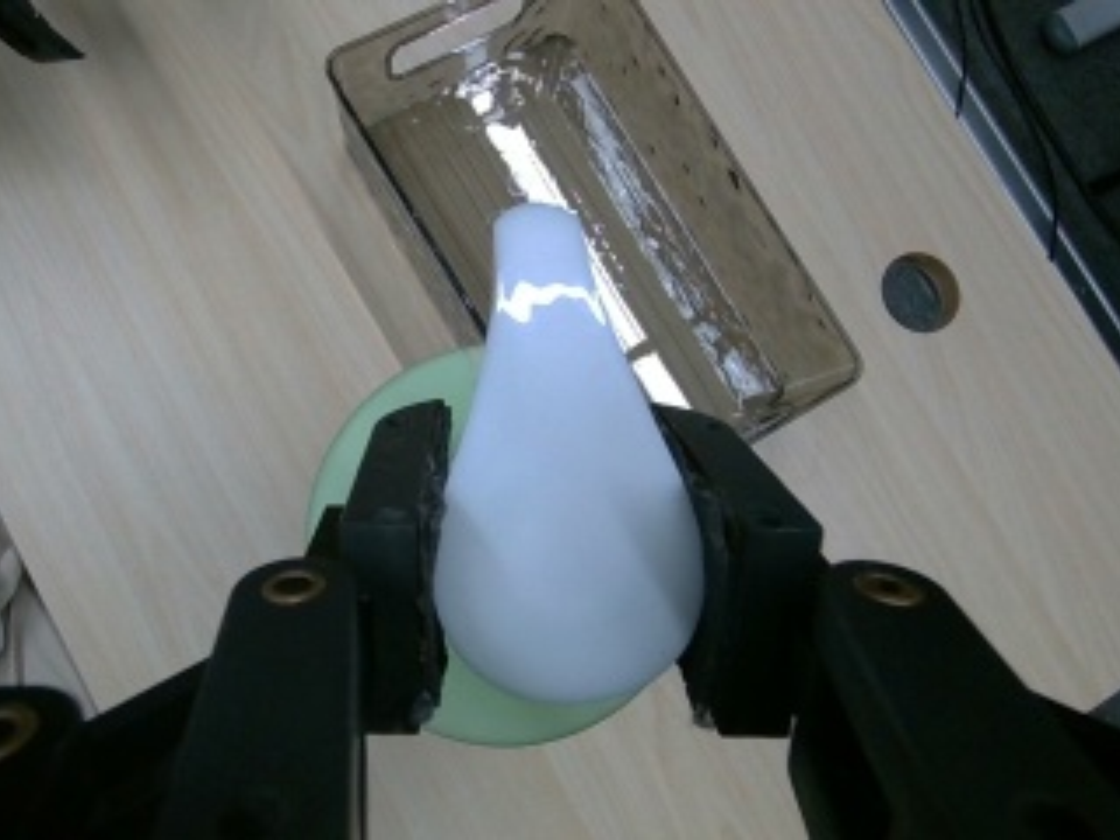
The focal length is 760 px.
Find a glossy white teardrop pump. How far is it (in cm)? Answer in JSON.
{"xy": [568, 551], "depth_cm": 8.7}
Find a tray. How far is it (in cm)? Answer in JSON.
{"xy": [516, 99], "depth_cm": 44.8}
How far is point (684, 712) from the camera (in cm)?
40.6
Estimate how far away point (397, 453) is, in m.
0.092
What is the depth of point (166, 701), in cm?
6.7
